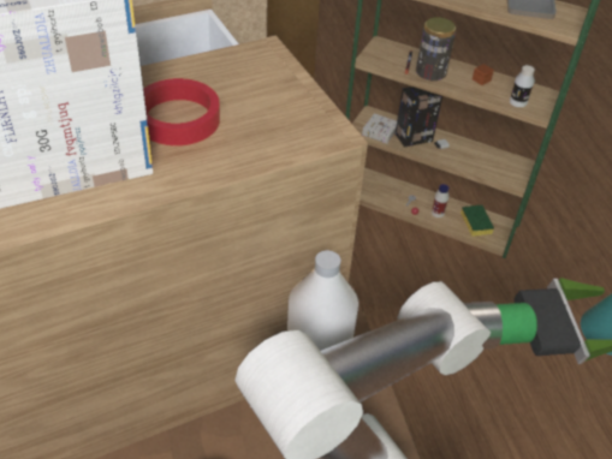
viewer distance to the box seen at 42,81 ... 71.0 cm
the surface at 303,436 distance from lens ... 66.9 cm
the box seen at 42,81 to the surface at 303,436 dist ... 39.7 cm
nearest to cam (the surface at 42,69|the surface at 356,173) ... the surface at 42,69
